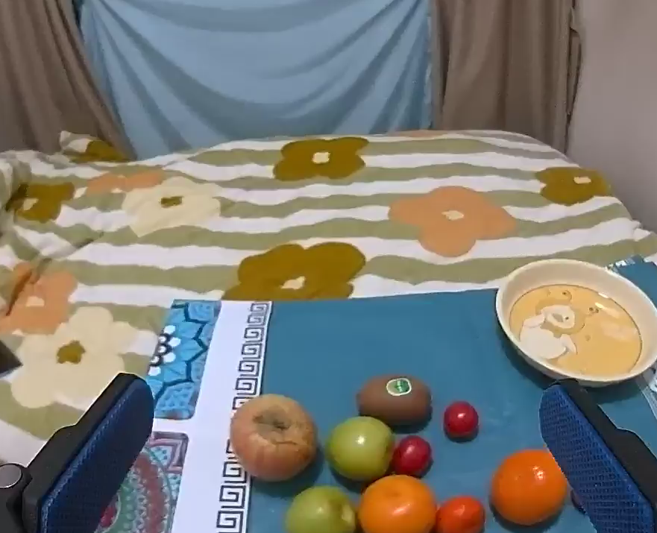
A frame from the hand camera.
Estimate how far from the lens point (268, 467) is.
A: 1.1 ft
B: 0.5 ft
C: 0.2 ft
A
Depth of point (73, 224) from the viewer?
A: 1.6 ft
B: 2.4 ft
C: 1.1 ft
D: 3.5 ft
D
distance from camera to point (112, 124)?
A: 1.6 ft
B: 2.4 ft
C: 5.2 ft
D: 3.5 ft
C
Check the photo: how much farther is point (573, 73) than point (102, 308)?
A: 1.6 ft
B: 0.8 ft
A
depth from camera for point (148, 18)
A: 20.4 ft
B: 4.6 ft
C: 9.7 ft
B
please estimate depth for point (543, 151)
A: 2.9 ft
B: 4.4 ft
B
